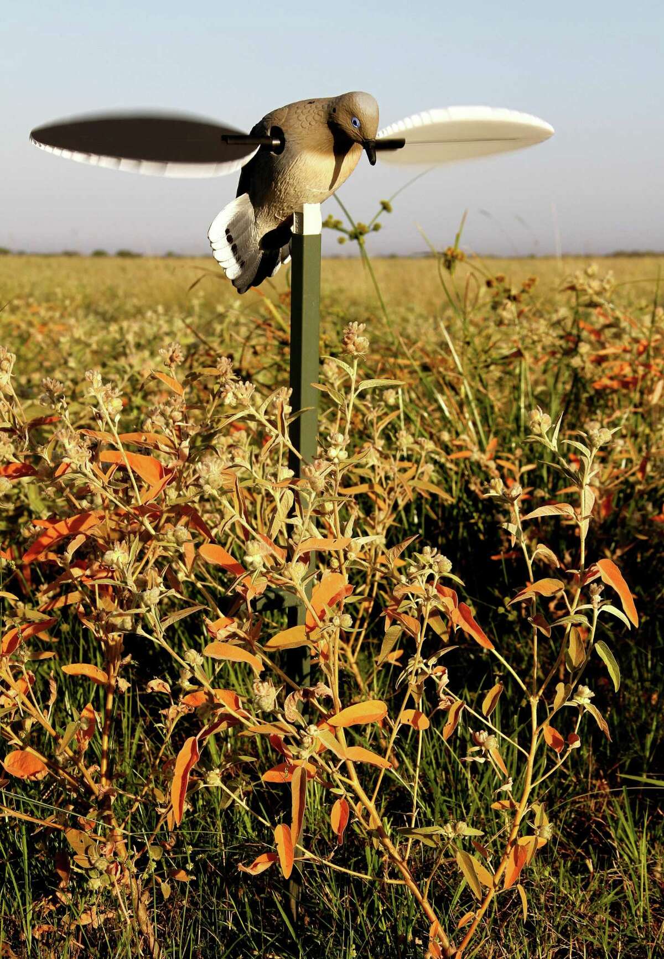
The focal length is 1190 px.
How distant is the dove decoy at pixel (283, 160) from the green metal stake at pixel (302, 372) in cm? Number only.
16.7

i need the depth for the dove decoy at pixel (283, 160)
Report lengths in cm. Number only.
93.4

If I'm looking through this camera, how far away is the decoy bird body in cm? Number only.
93.4

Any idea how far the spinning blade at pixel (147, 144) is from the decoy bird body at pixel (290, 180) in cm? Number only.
14.2

